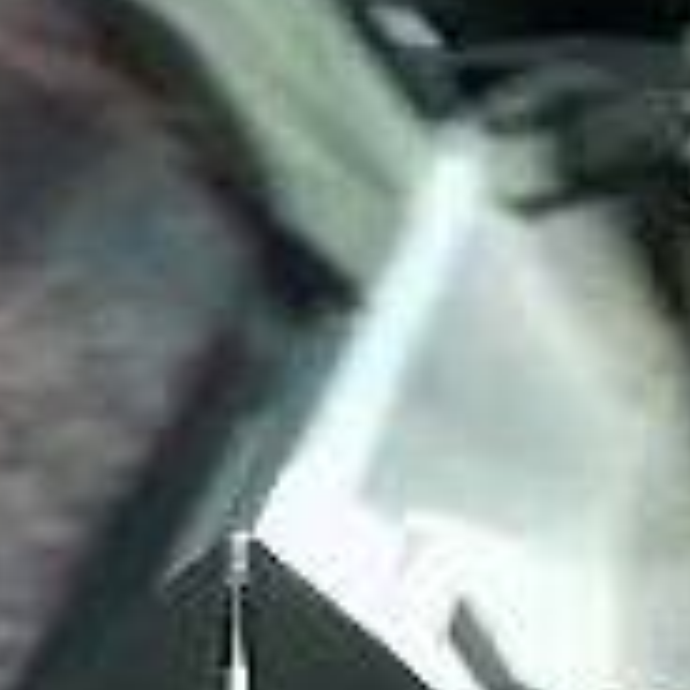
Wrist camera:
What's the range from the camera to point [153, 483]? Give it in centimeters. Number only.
82.4
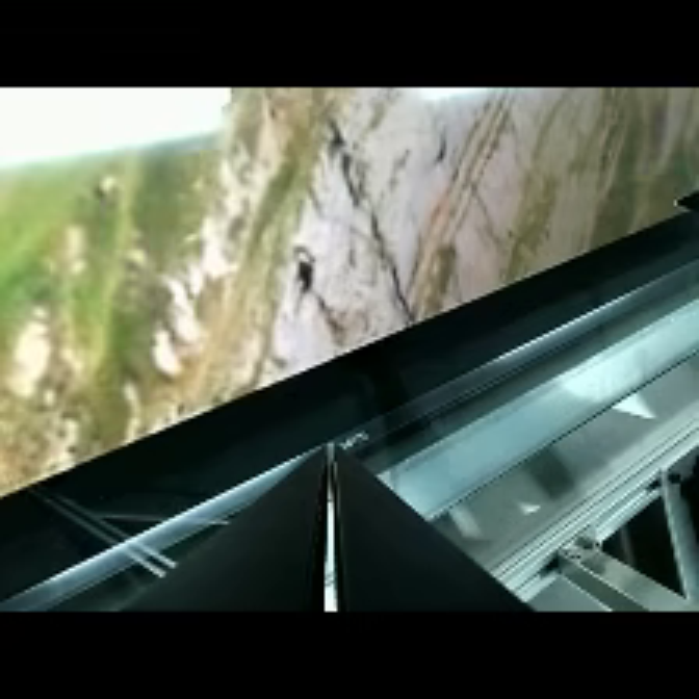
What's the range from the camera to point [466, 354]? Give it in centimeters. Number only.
47.8
